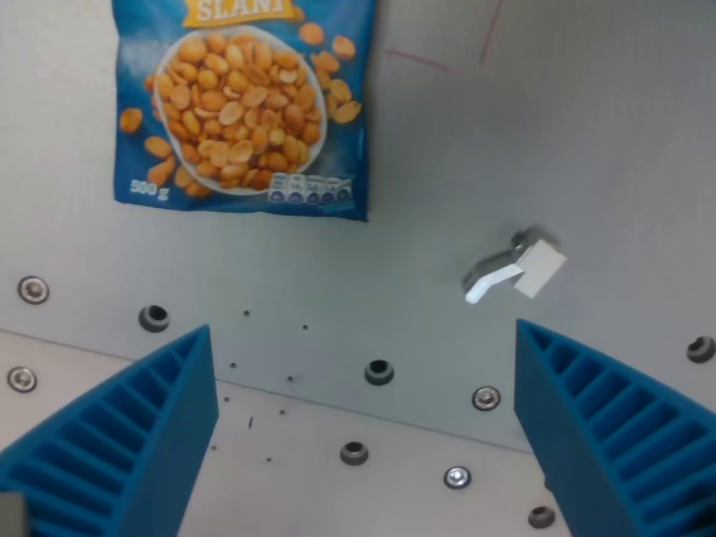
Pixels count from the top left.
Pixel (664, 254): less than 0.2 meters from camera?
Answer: no
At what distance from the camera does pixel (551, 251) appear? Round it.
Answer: Around 42 centimeters.
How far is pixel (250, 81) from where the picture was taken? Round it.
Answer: Depth: 38 centimeters.
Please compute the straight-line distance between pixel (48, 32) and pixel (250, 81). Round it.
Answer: 11 centimeters or so.
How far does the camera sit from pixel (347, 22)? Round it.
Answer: It's about 36 centimeters away.
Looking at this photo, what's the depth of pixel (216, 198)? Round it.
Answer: Pixel (216, 198) sits about 41 centimeters away.
